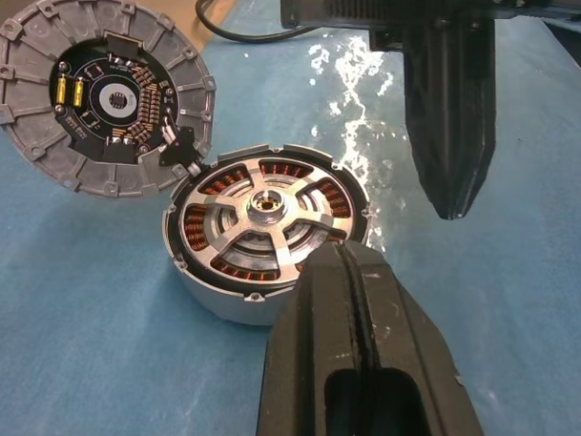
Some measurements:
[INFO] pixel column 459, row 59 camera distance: 12.7 centimeters.
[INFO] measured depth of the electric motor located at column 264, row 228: 16.0 centimeters.
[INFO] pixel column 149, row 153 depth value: 18.2 centimeters.
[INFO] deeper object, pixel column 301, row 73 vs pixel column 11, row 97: Pixel column 301, row 73.
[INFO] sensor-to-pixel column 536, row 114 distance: 26.9 centimeters.
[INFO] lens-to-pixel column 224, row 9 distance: 43.7 centimeters.
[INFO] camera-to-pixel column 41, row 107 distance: 16.2 centimeters.
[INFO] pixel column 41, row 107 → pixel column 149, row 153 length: 4.7 centimeters.
